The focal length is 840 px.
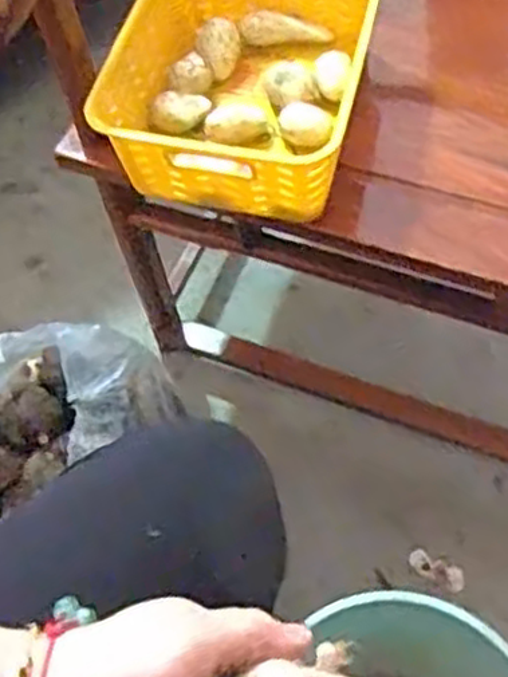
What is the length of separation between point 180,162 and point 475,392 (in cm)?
55.6

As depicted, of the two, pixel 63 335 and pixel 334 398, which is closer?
pixel 63 335

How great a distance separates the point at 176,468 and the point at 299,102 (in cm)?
32.0

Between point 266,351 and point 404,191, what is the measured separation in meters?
0.380

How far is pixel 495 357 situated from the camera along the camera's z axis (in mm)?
1053

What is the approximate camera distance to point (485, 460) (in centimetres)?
95.5

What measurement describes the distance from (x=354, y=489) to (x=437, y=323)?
0.241 m

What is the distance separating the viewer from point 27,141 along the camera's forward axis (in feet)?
4.051

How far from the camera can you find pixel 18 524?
55.8 centimetres

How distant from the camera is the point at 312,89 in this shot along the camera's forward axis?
70.8 centimetres

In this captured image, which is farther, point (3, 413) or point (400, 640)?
point (3, 413)

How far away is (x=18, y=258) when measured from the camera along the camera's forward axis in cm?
116.2

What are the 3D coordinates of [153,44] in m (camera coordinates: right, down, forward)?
(-0.095, -0.273, 0.755)

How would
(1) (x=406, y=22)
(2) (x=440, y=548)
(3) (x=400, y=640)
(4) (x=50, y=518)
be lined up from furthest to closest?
(2) (x=440, y=548) > (1) (x=406, y=22) > (3) (x=400, y=640) > (4) (x=50, y=518)

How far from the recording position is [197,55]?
71.4 centimetres

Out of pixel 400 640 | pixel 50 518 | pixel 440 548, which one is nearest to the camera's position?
pixel 50 518

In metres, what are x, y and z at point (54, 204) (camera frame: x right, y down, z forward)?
(-0.302, -0.203, 1.268)

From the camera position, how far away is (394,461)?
0.979 metres

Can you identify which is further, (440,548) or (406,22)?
(440,548)

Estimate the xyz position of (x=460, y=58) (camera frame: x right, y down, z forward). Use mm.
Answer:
(203, -271, 784)

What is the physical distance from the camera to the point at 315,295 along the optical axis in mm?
1130

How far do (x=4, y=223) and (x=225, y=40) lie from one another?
1.852 ft

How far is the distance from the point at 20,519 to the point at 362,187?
361 mm
